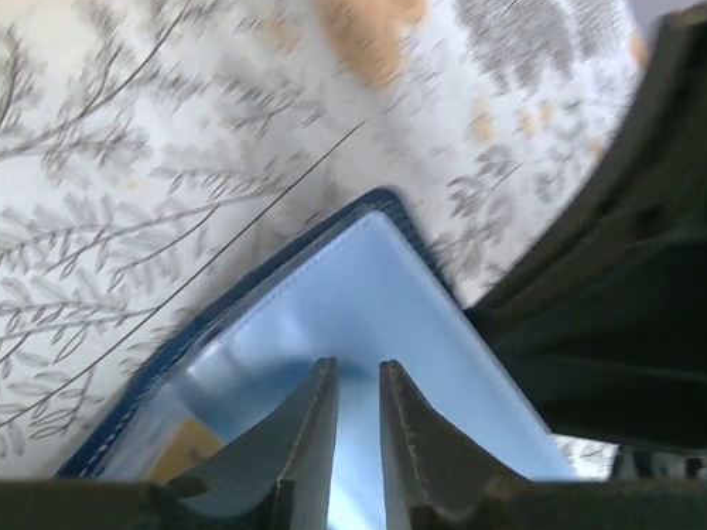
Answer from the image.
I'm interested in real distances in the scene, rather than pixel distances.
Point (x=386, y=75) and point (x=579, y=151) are 17.6 centimeters apart.
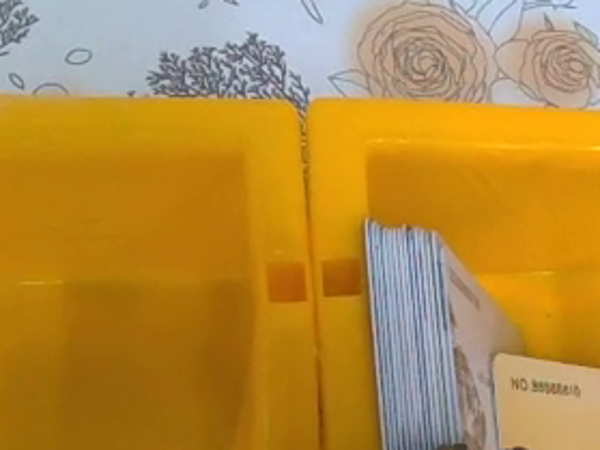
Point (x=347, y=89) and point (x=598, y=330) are 9.6 centimeters apart.
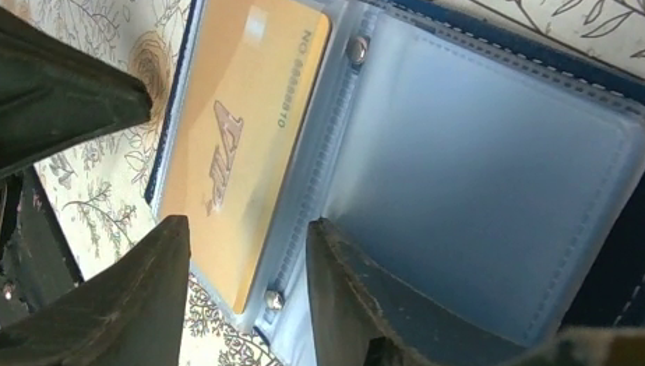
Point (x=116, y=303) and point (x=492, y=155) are 7.0 centimeters apart.
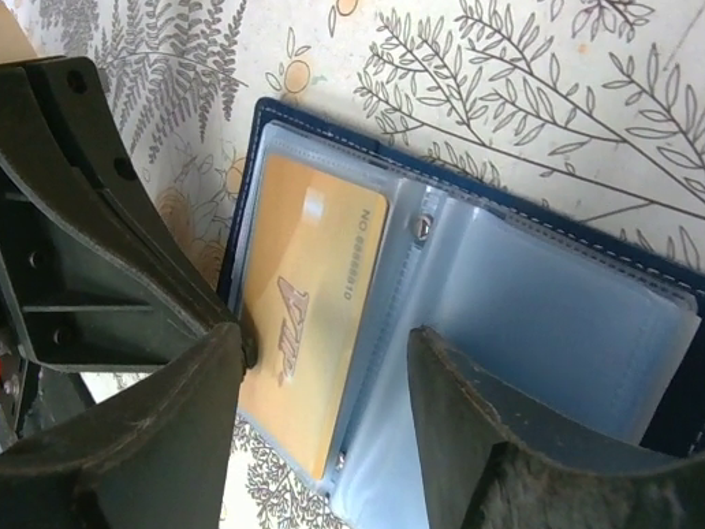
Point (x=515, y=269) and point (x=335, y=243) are 5.3 centimeters apart.
